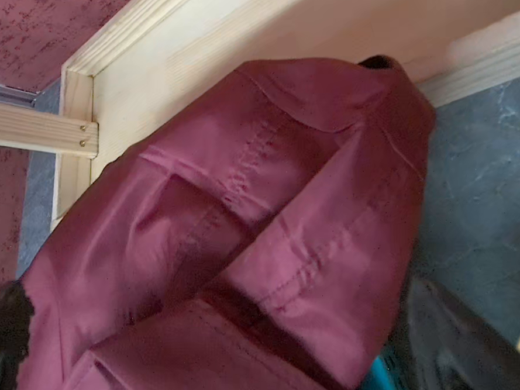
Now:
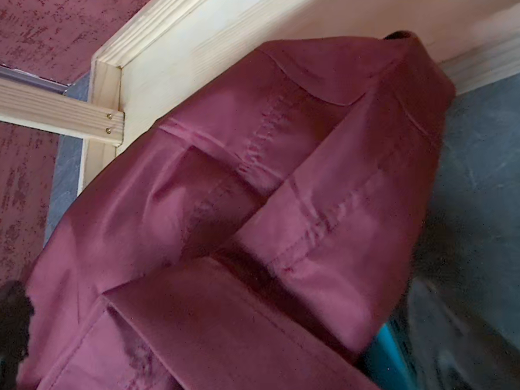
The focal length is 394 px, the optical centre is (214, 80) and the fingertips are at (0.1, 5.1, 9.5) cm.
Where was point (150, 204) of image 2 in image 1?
[133, 237]
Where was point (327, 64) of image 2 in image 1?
[309, 88]
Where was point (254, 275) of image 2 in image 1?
[244, 312]
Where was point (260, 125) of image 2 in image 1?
[244, 153]
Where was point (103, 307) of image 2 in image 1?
[89, 362]
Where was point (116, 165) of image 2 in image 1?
[94, 193]
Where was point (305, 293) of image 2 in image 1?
[298, 331]
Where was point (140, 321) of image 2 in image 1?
[129, 376]
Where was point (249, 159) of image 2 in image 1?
[234, 188]
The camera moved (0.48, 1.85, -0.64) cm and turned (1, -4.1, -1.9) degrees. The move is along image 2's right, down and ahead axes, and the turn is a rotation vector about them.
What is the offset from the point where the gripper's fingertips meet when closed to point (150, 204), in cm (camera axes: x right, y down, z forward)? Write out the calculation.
Match in image 1: (133, 237)
Lens distortion: small, but non-square pixels can throw off triangulation
Depth ≈ 24.5 cm
Right of the camera ≈ -4.0 cm
Down from the camera ≈ 7.2 cm
From the fingertips = (right, down, depth) - fingertips = (-4.0, 7.2, 24.5) - (0.1, 5.1, 9.5) = (-4.1, 2.1, 15.0) cm
If I closed now, would that point be between the fingertips? no
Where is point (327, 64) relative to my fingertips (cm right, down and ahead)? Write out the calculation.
Match in image 1: (309, 88)
Lens distortion: small
Corrected for the turn = (309, 88) rotated by (-1, 4.1, 1.9) degrees = (339, 99)
Disparity in y = 99 - 64 = 35 px
Pixels from centre = 99 - 80 = 19 px
Depth = (focal length × move down - pixels from centre × move ahead) / disparity = (394 × 1.85 - 19 × (-0.64)) / 35 = (728.9 - (-12.16)) / 35 = 741.06 / 35 = 21.2 cm
Right of the camera = (x - centre x) × depth / focal length = (327 - 214) × 21.2 / 394 = 6.1 cm
Down from the camera = (y - centre y) × depth / focal length = (64 - 80) × 21.2 / 394 = -0.9 cm
From the fingertips = (right, down, depth) - fingertips = (6.1, -0.9, 21.2) - (0.1, 5.1, 9.5) = (6.0, -6.0, 11.7) cm
If I closed now, would that point be between the fingertips? no
